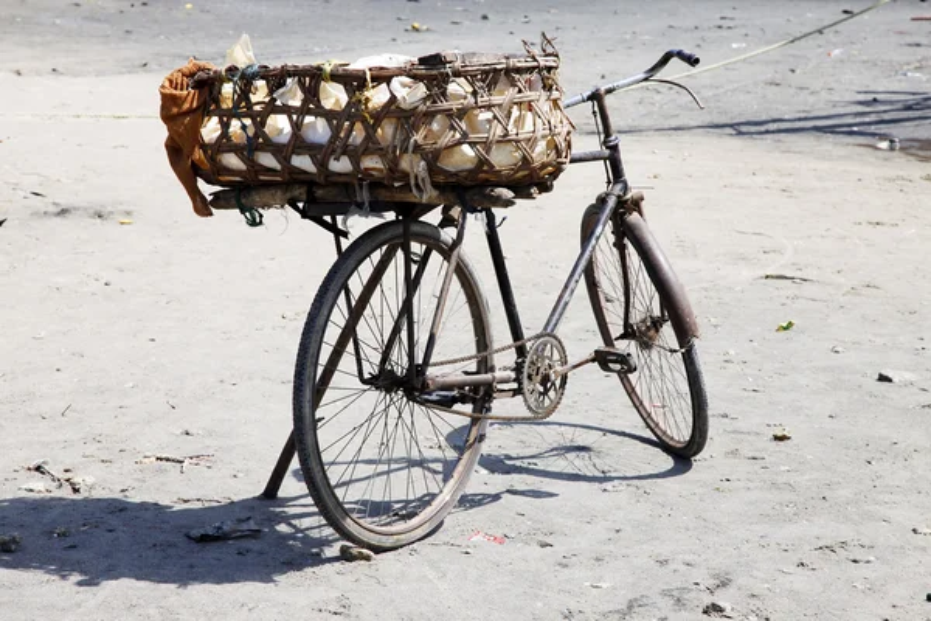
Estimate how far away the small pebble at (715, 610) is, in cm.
351.6
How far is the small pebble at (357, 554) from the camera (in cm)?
379.5
